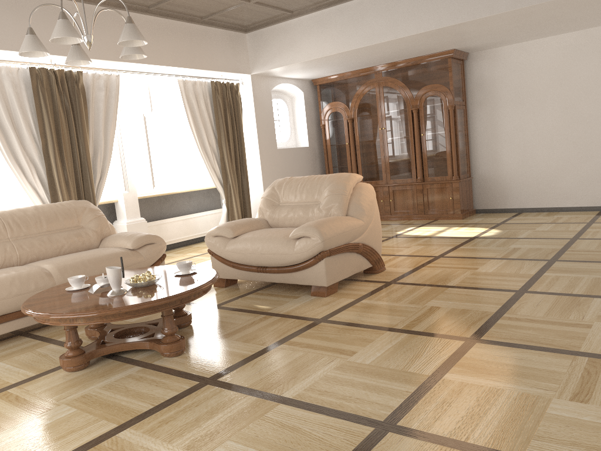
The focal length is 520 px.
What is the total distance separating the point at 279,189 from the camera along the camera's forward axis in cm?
489

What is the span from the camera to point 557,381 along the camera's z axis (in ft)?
7.33

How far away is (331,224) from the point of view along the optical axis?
4.06m

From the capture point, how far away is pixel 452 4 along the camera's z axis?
5501 mm

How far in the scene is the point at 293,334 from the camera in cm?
320

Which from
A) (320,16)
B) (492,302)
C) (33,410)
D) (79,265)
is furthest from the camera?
(320,16)

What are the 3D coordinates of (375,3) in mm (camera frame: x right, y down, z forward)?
(865, -2562, 6018)

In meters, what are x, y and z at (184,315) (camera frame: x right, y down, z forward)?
(-0.79, 0.61, 3.57)

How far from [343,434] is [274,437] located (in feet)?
0.87

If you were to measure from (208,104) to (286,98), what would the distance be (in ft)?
5.85

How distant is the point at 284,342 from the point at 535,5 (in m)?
4.21

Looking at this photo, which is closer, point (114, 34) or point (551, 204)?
point (114, 34)

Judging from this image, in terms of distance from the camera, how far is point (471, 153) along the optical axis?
300 inches

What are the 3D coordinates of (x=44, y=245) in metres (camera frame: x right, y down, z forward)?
(-2.11, 0.17, 4.29)

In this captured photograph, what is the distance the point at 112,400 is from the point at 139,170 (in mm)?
4531

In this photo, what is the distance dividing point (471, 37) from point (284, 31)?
2.35 metres

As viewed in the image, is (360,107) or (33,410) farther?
(360,107)

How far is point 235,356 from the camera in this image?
292cm

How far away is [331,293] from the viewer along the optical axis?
13.2 feet

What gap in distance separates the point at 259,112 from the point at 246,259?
3.62m

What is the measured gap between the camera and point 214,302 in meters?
4.16

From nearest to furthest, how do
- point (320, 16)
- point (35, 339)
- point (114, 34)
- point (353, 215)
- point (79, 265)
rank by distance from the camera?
1. point (35, 339)
2. point (79, 265)
3. point (353, 215)
4. point (114, 34)
5. point (320, 16)
